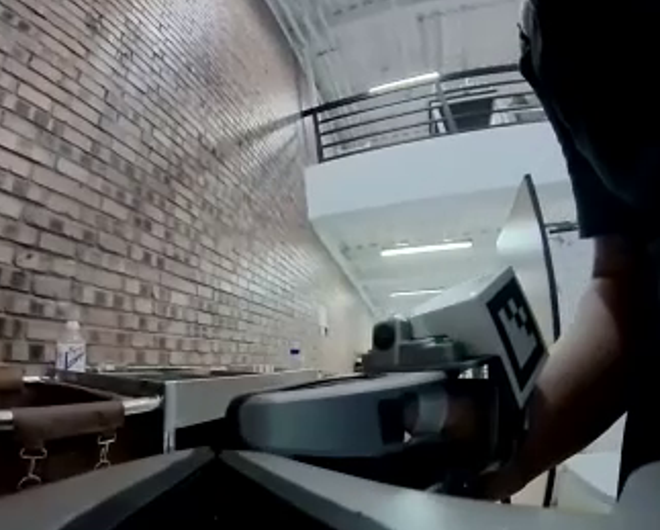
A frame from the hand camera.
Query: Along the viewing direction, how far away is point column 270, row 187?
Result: 232.6cm
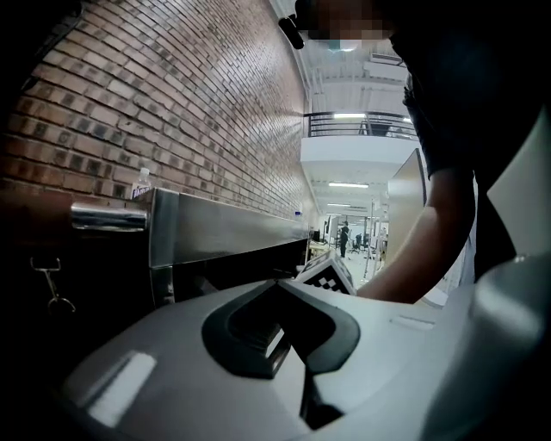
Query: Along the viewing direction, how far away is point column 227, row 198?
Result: 83.3cm
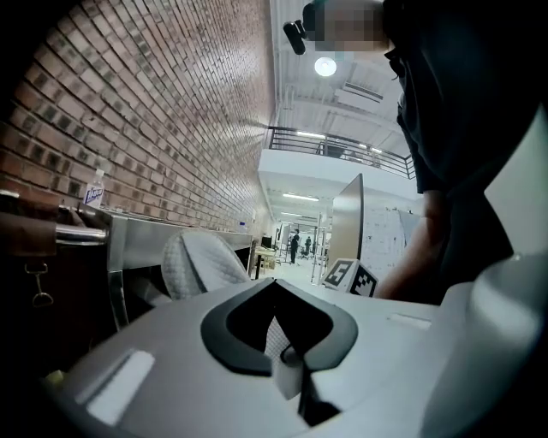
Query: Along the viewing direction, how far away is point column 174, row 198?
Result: 70.3cm
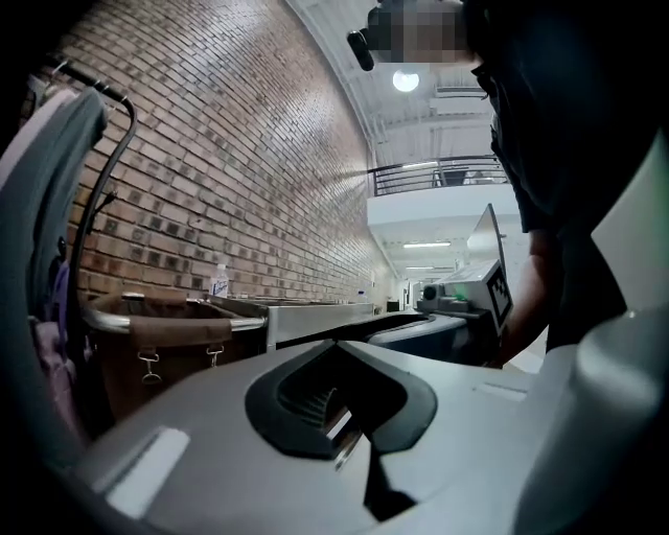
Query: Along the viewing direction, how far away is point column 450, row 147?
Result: 337.8cm
